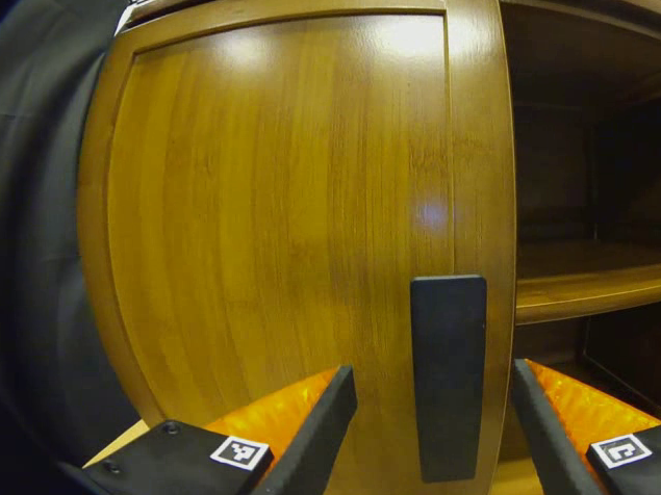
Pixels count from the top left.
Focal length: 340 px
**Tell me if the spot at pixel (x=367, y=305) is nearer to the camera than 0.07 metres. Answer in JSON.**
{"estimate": false}

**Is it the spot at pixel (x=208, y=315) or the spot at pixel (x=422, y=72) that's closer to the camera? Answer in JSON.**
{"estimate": "spot at pixel (x=422, y=72)"}

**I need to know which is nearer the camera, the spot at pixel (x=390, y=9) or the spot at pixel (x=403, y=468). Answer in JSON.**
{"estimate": "spot at pixel (x=390, y=9)"}

